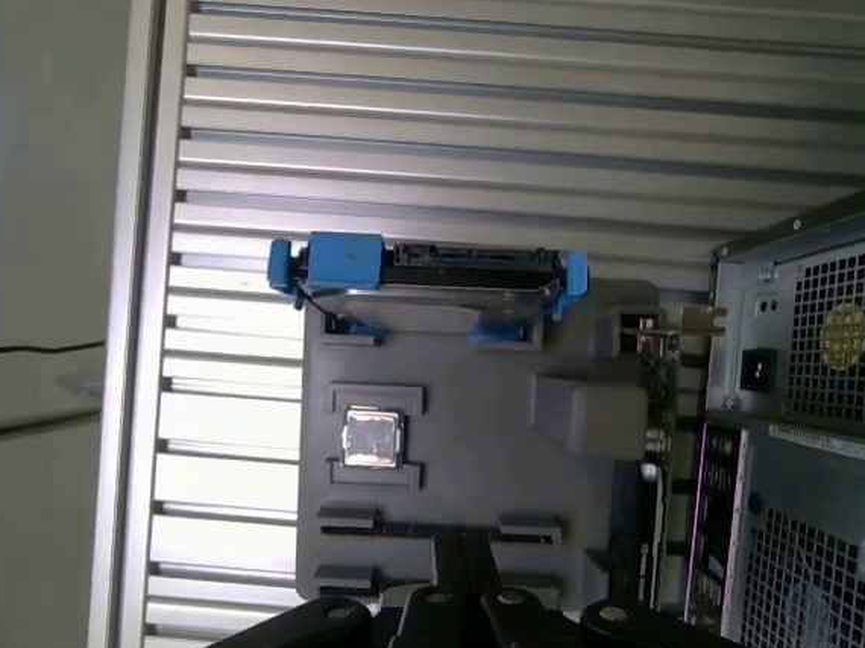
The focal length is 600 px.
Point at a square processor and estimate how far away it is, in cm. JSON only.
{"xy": [372, 430], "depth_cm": 35.8}
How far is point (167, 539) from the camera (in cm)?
38.0
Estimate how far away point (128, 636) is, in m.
0.38
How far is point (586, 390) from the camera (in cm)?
23.2
